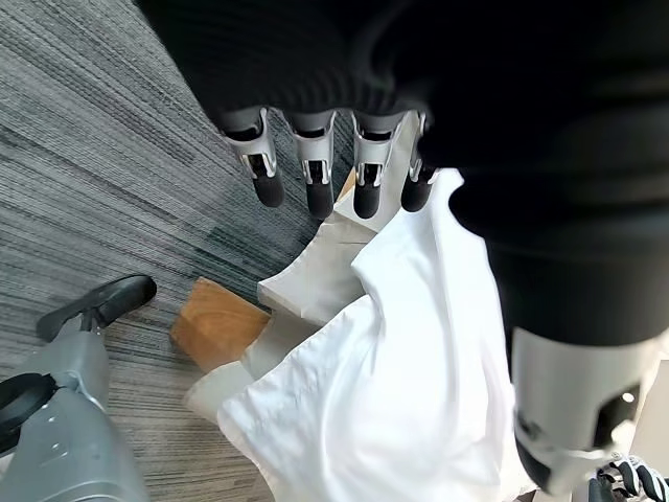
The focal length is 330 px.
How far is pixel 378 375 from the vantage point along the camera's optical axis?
0.303m

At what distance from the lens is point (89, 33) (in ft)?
1.607

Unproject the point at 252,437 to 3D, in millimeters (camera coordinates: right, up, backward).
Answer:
(-94, -175, -343)

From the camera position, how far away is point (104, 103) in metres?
0.518

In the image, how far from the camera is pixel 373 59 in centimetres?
5.9

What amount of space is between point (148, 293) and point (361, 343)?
473 millimetres

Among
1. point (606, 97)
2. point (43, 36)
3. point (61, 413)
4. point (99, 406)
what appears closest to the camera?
point (606, 97)

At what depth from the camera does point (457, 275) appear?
0.341 meters

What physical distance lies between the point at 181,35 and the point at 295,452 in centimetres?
33.4

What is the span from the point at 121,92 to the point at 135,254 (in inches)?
10.55

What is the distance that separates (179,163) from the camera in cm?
60.4

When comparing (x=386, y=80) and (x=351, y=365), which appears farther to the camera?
(x=351, y=365)

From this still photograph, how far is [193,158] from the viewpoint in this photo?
24.35 inches

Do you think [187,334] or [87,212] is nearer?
[87,212]

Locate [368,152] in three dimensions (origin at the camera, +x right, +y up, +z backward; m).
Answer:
(0.012, 0.054, -0.150)

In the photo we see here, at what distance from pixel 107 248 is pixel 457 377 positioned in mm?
591

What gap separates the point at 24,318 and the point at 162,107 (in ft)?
1.353

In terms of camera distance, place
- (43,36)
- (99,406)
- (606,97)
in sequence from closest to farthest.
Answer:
(606,97), (99,406), (43,36)

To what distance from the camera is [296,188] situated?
0.773m

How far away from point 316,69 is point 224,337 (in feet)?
1.803

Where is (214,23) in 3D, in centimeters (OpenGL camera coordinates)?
(-2.3, 4.5, -6.0)

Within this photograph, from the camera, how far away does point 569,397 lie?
6.5 centimetres
